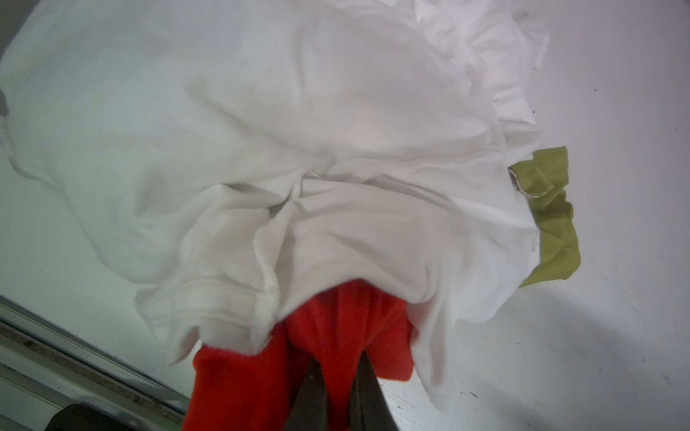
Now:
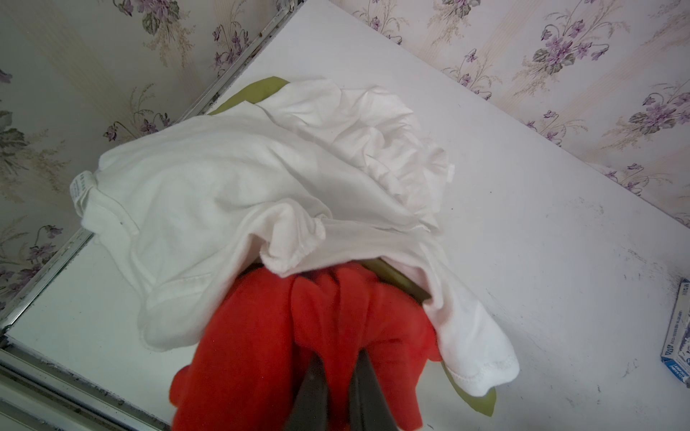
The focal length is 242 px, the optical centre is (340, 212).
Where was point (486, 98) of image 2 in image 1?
out of view
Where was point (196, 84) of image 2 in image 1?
out of view
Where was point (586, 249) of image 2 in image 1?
out of view
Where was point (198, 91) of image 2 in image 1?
out of view
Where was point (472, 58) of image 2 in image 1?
out of view
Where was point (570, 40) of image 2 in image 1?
out of view
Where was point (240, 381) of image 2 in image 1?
on the gripper
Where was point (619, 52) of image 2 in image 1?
out of view
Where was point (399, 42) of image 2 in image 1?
out of view
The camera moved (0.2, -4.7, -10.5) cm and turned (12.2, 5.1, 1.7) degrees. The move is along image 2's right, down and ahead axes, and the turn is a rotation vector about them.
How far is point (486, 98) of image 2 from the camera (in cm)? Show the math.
In image 1: out of view, so can't triangulate
Depth ≈ 56.4 cm
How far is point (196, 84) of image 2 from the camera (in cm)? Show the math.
In image 1: out of view, so can't triangulate
Depth ≈ 42.6 cm
